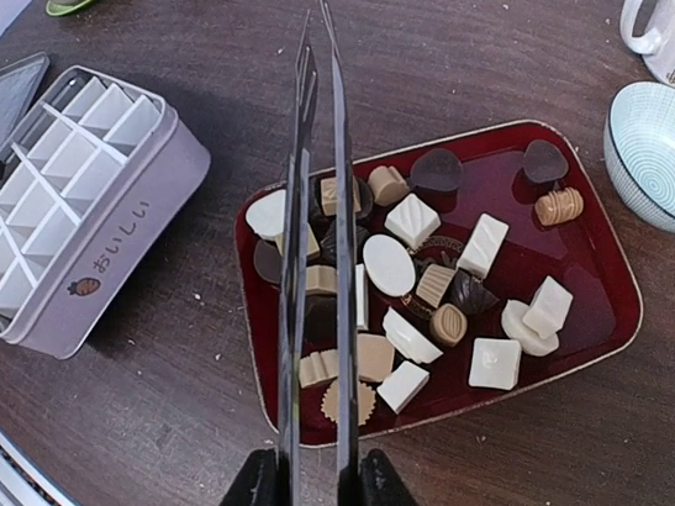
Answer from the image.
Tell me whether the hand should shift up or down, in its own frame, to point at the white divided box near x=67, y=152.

up

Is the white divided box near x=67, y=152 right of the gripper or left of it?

left

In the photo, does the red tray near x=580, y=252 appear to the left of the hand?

no

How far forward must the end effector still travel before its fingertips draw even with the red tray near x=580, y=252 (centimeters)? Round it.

~15 cm

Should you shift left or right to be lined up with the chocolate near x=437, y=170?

right

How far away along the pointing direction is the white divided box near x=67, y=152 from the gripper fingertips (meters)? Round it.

~0.21 m

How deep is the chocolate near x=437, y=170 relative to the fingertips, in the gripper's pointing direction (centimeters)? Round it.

~19 cm

